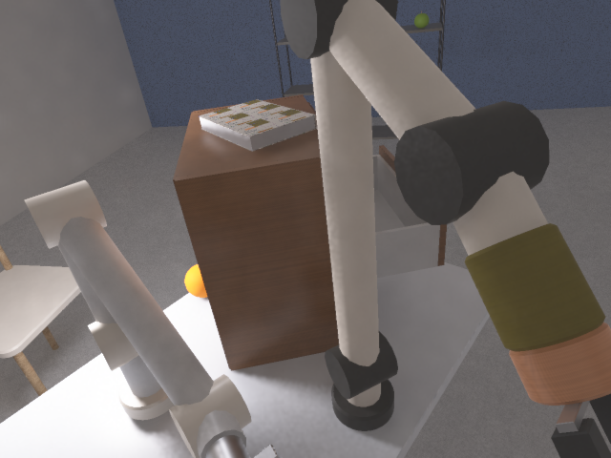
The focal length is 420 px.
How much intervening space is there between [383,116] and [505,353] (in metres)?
1.58

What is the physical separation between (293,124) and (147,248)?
2168 millimetres

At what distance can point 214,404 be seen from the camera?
61.5cm

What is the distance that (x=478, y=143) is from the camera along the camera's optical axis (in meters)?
0.30

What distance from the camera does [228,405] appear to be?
618 millimetres

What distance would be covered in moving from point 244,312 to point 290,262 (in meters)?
0.13

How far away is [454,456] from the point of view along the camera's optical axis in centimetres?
134.0

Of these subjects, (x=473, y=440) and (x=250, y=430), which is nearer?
(x=250, y=430)

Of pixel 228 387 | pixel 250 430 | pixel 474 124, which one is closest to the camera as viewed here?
pixel 474 124

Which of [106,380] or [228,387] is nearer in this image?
[228,387]

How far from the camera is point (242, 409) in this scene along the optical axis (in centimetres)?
62.5

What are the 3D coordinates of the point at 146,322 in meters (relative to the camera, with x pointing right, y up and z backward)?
(-0.238, -0.141, -0.637)

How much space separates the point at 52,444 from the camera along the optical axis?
2.408ft

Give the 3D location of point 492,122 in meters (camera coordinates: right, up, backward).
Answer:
(0.140, 0.080, -0.317)

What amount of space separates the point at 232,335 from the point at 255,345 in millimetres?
52

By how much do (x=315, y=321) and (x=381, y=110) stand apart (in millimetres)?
510

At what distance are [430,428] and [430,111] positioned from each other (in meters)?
1.37

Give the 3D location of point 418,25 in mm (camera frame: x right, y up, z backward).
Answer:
(542, 977, -2035)

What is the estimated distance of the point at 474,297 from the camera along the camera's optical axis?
0.93 m

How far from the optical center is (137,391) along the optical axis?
74.7 centimetres

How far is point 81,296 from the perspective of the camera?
2290 millimetres

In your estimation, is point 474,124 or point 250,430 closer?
point 474,124

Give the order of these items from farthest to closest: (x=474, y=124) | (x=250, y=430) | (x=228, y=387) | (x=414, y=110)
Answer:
(x=250, y=430), (x=228, y=387), (x=414, y=110), (x=474, y=124)
